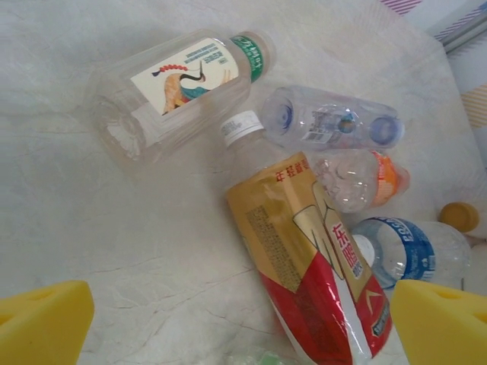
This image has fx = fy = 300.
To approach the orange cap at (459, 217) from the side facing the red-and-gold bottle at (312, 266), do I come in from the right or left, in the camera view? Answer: left
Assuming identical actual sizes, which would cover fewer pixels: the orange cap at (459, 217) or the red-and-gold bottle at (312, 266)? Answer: the orange cap
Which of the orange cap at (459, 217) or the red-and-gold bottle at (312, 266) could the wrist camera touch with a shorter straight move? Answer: the red-and-gold bottle
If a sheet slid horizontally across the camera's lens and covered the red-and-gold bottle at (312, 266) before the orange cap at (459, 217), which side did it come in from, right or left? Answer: left
